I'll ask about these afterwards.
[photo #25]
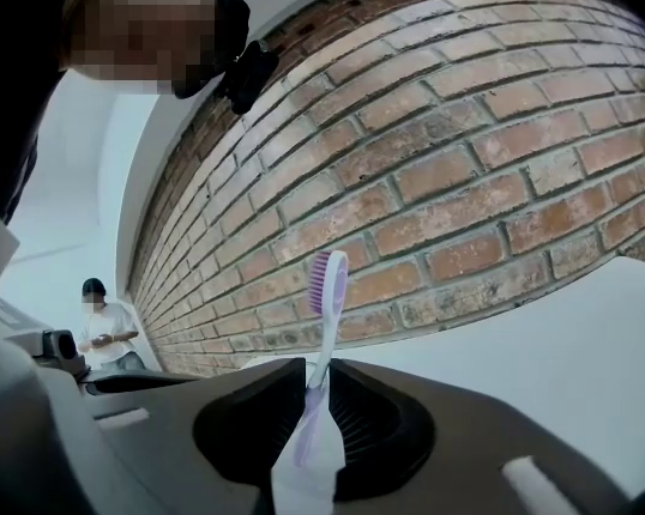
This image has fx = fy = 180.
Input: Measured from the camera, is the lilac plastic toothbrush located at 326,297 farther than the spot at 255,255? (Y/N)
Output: N
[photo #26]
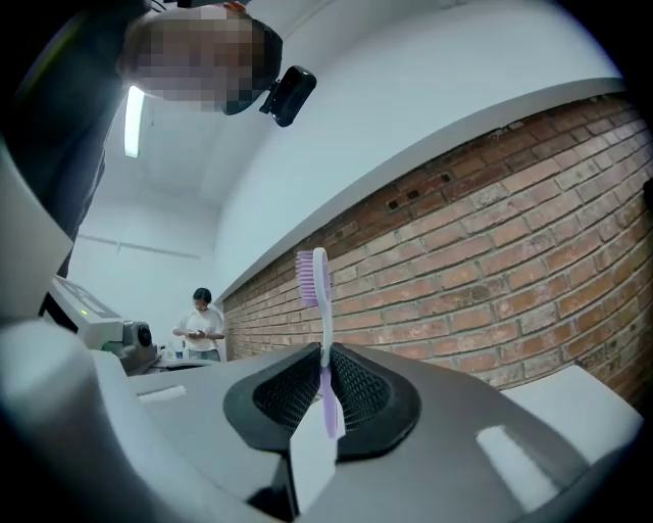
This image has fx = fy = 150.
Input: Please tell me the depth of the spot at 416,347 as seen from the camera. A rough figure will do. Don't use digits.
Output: Thirty-seven centimetres
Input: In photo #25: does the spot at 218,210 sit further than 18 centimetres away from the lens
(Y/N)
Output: Y
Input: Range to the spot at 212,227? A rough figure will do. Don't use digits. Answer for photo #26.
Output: Two hundred fourteen centimetres
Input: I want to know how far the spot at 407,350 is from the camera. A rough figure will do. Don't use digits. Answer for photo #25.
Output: Twenty-four centimetres
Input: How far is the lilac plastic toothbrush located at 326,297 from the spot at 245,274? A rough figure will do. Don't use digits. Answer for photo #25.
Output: Thirty-three centimetres
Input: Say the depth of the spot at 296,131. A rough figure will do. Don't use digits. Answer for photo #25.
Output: Twenty-seven centimetres
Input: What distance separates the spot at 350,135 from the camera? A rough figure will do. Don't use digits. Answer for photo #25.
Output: Twenty-four centimetres
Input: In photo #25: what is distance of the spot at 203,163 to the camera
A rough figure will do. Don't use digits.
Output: Thirty-nine centimetres
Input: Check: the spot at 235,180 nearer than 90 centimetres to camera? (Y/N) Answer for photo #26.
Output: N
